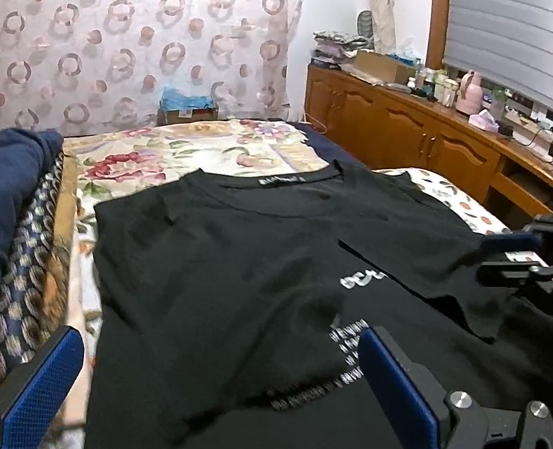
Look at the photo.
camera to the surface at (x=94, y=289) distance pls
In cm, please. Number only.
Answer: 21.4
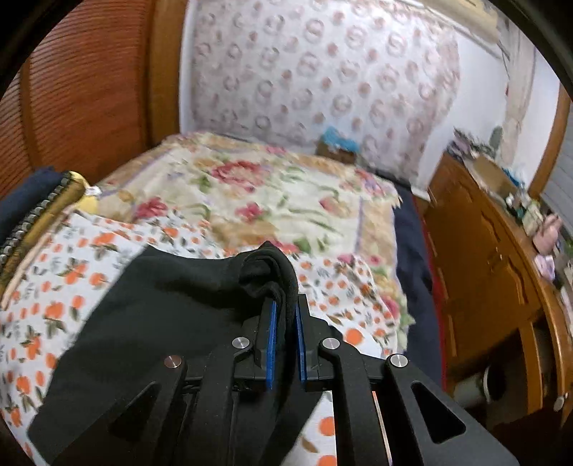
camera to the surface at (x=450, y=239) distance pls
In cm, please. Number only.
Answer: 118.2
